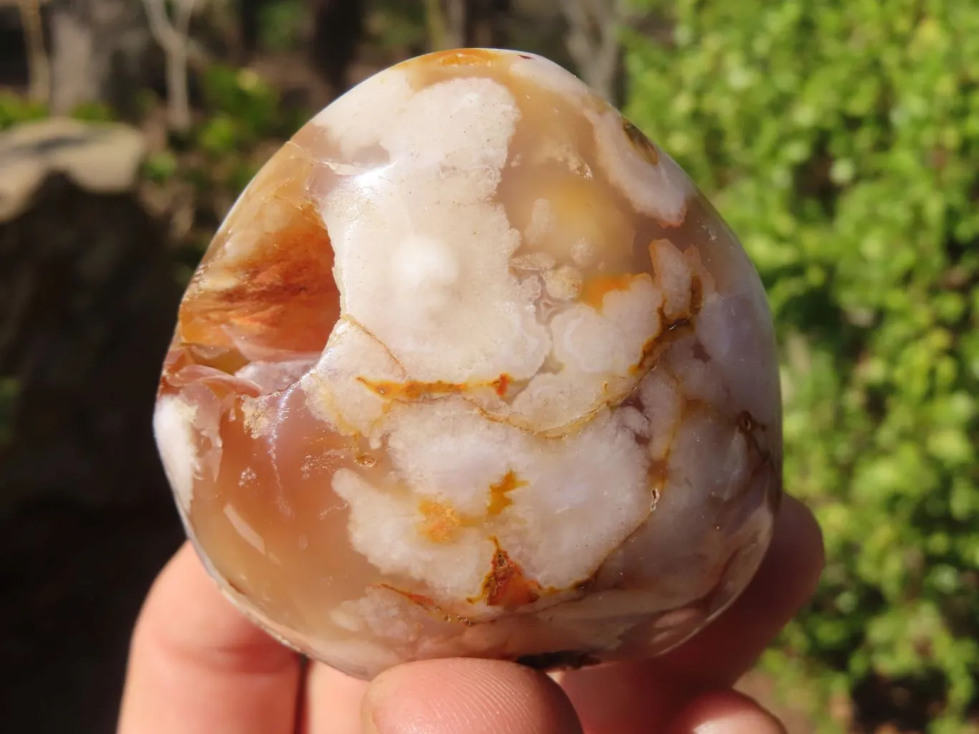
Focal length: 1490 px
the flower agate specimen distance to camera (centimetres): 14.3
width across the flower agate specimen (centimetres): 6.3
